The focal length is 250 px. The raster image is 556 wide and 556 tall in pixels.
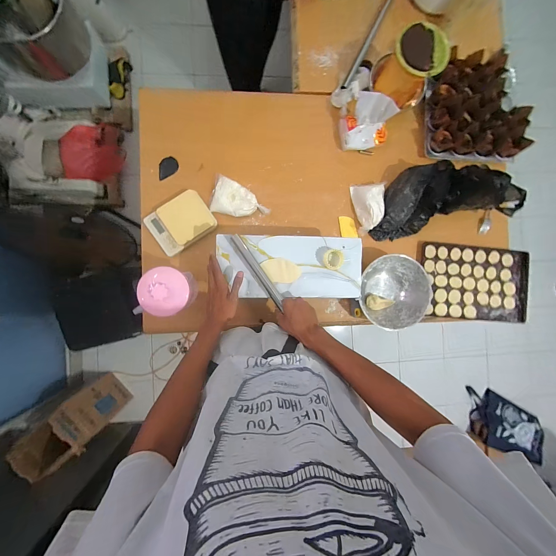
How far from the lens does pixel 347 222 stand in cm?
79.2

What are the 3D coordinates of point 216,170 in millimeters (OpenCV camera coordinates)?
(-195, -341, 784)

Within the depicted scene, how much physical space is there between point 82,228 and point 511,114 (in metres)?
1.625

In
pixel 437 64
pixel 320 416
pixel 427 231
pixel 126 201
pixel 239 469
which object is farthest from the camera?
pixel 126 201

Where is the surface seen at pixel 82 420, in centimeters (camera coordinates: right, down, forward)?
(-84.6, 61.7, 106.7)

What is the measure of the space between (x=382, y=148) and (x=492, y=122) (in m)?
0.326

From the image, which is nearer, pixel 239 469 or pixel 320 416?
pixel 239 469

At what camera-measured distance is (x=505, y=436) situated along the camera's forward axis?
154.3 cm

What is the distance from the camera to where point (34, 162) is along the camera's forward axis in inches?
50.63

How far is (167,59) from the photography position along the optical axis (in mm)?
1597

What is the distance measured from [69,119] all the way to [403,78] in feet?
5.427

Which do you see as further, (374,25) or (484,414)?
(484,414)

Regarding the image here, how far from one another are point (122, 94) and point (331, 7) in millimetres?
1240

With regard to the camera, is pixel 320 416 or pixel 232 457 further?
pixel 320 416

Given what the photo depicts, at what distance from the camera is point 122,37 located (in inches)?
56.08

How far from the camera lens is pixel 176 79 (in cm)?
160.1

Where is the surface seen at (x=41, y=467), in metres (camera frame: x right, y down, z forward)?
(-0.943, 0.758, 0.984)

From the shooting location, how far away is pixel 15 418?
1.072 meters

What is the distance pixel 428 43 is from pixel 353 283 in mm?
627

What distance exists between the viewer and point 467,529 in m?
0.221

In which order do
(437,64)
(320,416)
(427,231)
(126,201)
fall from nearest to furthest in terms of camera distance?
1. (320,416)
2. (437,64)
3. (427,231)
4. (126,201)

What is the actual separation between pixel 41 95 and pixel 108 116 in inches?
10.66

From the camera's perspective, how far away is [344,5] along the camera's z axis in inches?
30.80
